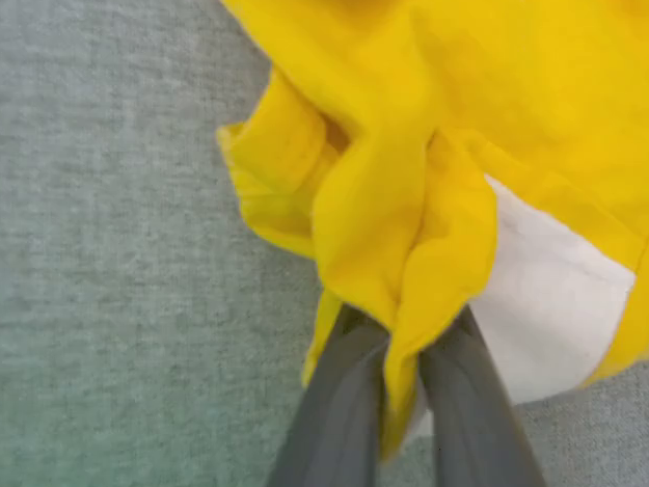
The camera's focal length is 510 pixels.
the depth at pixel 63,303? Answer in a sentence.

Pixel 63,303 is at a depth of 9.1 cm.

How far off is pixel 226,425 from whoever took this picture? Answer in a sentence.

The camera sees pixel 226,425 at a depth of 9.8 cm.

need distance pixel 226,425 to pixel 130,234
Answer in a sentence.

The straight-line distance between pixel 226,425 and pixel 130,234 is 3.7 cm.

